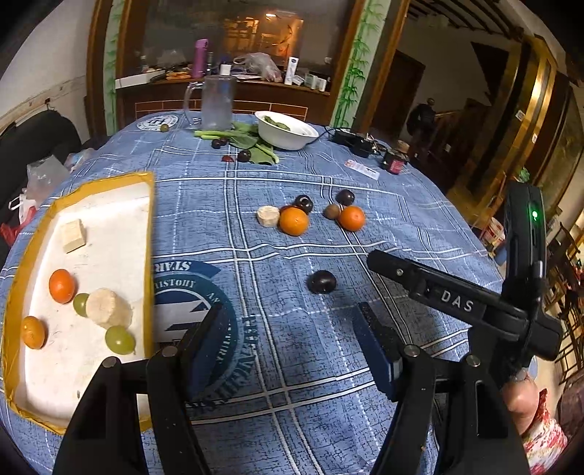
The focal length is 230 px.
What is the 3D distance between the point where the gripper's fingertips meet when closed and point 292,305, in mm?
79

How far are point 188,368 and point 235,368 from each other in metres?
0.107

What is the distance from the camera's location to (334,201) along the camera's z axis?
361mm

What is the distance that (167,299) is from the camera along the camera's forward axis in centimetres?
18.5

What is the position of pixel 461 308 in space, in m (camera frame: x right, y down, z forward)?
(0.097, 0.036, 0.097)

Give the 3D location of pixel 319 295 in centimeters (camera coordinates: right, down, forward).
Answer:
(2.9, 5.1, 22.8)

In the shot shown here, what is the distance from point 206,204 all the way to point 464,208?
2494 mm

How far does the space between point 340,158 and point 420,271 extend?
450 mm

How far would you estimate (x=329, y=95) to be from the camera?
996mm

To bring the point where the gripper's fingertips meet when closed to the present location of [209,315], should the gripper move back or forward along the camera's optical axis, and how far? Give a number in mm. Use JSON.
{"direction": "back", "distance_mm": 30}

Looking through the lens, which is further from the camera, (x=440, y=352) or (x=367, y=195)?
(x=367, y=195)

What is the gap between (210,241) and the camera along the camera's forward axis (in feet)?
0.793

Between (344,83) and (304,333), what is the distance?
1403 mm

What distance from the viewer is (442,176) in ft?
7.804

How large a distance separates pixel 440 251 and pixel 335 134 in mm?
438

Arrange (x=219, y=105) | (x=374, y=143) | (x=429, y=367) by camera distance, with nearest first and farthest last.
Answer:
(x=429, y=367), (x=219, y=105), (x=374, y=143)

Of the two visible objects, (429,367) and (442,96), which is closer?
(429,367)

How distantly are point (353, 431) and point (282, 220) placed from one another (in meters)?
0.237

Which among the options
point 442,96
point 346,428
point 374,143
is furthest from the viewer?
point 442,96

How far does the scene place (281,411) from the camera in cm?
13.5

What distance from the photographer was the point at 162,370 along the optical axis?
2.40 inches

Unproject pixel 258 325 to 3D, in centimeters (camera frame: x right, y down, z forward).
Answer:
(-2.8, 6.9, 18.7)

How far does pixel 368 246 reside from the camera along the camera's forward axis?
0.298m

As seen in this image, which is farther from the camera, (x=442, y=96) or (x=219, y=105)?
(x=442, y=96)

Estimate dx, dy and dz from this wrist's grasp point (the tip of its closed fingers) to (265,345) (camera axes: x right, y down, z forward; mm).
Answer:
(-21, 48, 45)

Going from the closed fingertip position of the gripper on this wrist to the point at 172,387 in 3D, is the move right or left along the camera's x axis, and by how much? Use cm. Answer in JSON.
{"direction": "left", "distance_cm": 3.8}

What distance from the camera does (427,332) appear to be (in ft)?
0.697
